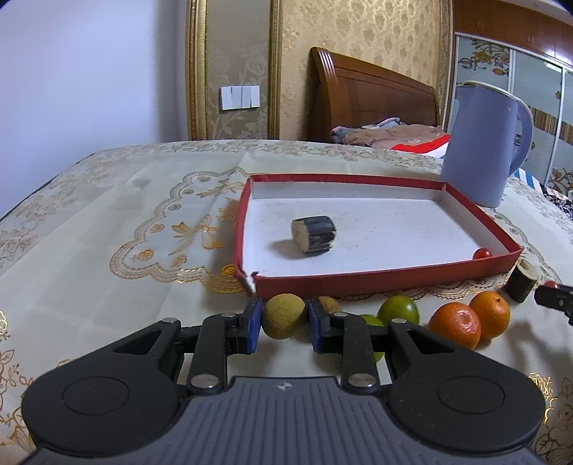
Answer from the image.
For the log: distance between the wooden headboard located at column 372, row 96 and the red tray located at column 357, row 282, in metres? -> 1.517 m
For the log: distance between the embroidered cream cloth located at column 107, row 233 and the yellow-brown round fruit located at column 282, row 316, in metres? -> 0.267 m
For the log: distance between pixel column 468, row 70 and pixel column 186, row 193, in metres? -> 3.899 m
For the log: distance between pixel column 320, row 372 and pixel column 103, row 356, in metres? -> 0.136 m
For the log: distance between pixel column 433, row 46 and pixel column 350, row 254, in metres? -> 2.883 m
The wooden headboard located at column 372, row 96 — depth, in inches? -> 53.5 in
